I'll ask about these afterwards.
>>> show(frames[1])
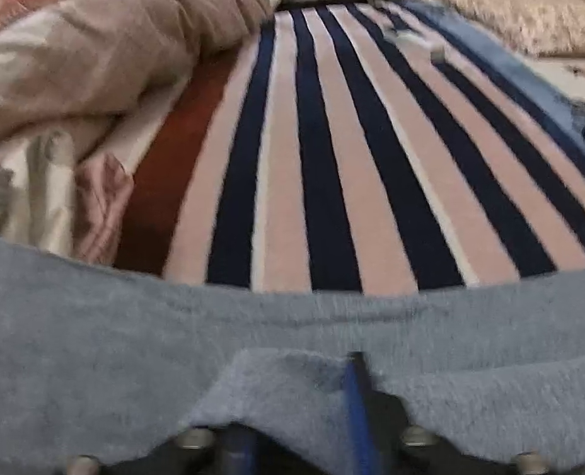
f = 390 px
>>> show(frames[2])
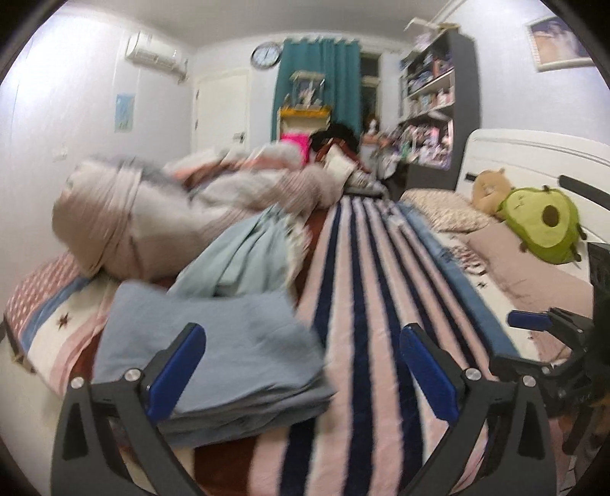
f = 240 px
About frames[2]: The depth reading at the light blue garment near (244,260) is 41.6 centimeters.
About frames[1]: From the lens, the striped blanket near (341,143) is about 36.9 centimeters away.
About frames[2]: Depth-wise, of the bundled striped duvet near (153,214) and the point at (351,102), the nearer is the bundled striped duvet near (153,214).
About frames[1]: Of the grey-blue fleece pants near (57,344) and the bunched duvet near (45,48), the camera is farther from the bunched duvet.
